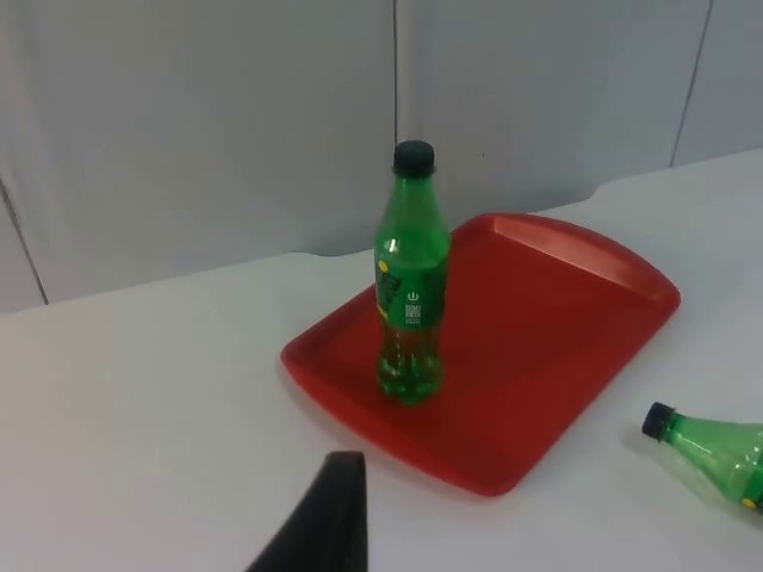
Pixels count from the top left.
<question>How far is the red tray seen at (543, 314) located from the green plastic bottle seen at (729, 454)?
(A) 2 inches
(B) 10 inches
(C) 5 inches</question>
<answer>B</answer>
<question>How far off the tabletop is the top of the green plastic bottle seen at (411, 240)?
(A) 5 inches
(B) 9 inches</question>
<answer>B</answer>
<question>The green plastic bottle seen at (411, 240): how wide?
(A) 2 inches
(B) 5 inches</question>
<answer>A</answer>
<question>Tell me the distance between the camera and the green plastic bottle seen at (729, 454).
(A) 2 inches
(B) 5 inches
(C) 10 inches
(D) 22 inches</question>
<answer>D</answer>
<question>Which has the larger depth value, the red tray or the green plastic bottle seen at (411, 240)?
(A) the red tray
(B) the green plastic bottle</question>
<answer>A</answer>
